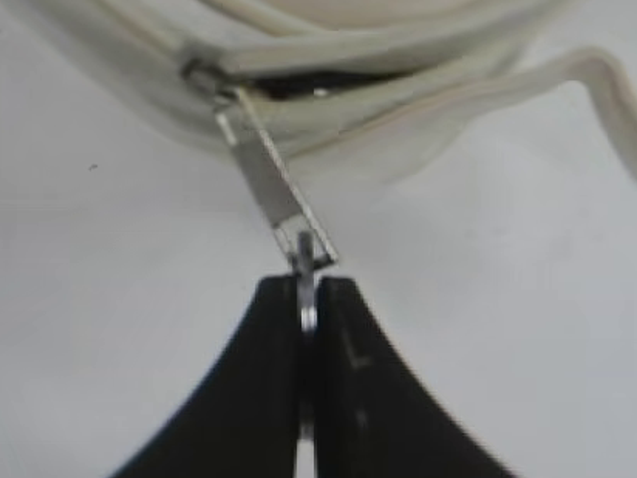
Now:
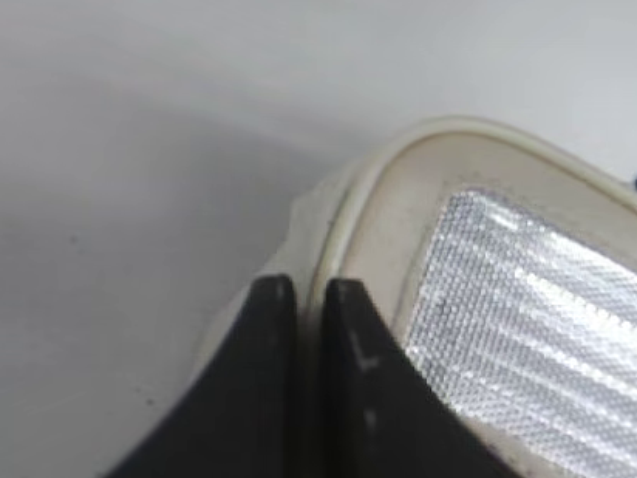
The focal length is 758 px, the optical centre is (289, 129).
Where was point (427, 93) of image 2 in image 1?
out of view
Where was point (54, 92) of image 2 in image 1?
out of view
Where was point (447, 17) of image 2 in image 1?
out of view
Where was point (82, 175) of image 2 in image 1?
out of view
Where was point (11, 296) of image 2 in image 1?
out of view
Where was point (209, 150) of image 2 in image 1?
out of view
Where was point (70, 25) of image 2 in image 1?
out of view
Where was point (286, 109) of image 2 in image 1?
out of view
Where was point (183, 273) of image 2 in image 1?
out of view
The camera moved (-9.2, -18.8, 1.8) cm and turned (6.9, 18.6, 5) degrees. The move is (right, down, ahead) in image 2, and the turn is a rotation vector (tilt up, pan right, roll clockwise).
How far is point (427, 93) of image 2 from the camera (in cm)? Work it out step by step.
Same point in image 1: out of view, so can't triangulate
Depth ≈ 29.4 cm
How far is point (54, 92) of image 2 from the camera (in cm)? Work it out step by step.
Same point in image 1: out of view, so can't triangulate
Depth ≈ 25.9 cm
